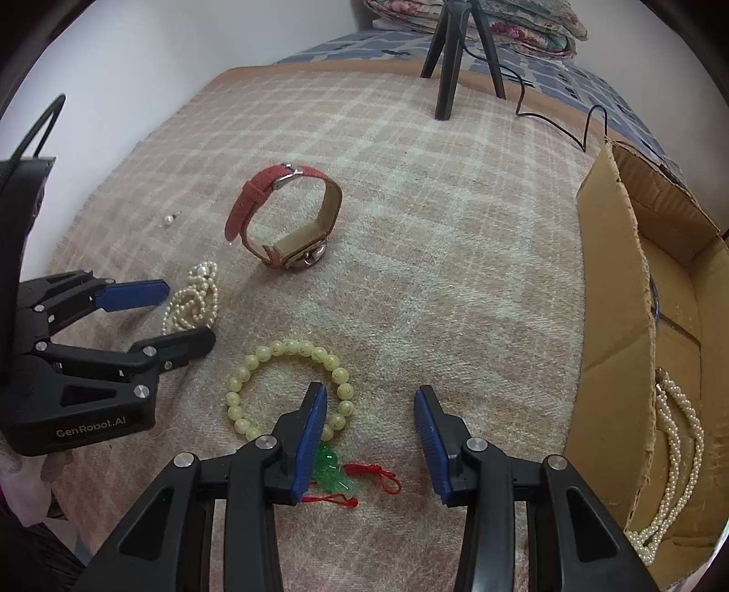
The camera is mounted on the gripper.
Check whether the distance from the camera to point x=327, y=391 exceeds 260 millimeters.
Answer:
no
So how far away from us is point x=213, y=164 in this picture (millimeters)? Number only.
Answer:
218
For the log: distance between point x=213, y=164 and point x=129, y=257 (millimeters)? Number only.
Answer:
121
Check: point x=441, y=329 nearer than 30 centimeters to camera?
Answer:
yes
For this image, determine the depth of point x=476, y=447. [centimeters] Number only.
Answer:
7.2
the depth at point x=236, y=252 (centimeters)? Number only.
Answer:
16.7
